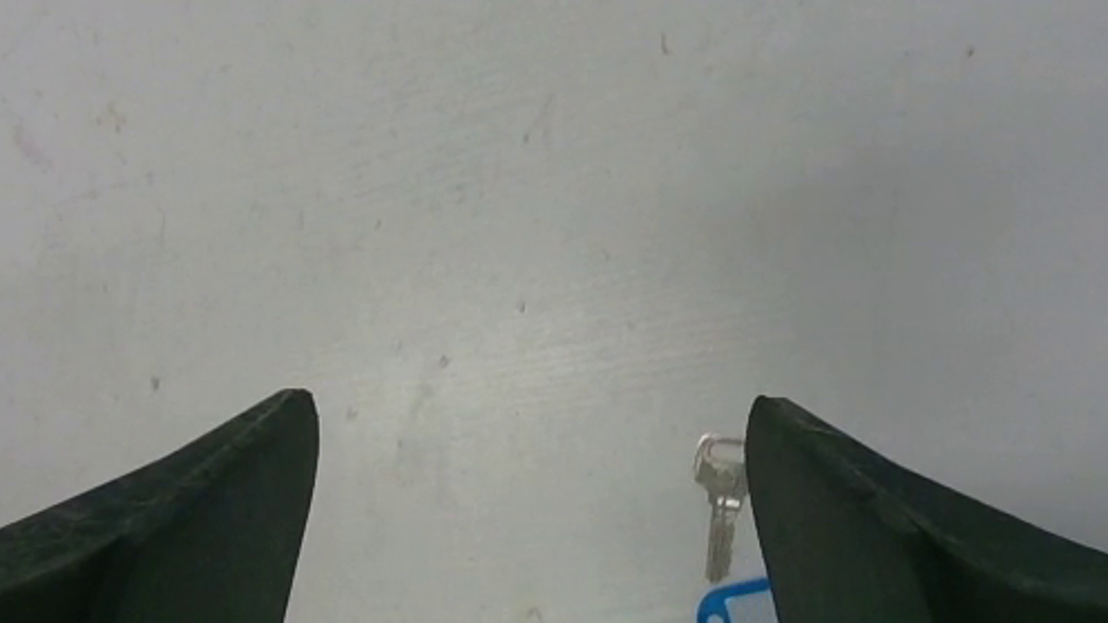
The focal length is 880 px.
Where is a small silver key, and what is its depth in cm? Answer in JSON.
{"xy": [718, 474], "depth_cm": 31.7}
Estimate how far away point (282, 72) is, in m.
0.39
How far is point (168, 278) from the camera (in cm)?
38.3
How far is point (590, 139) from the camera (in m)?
0.35
